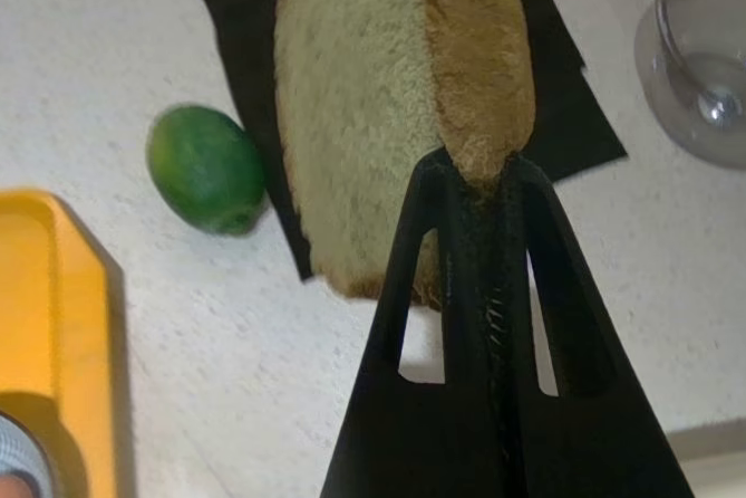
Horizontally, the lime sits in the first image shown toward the left.
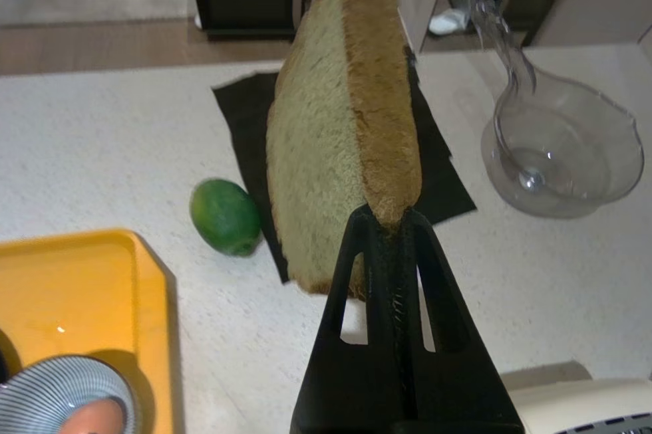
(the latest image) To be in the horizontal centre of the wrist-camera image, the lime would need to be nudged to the right.
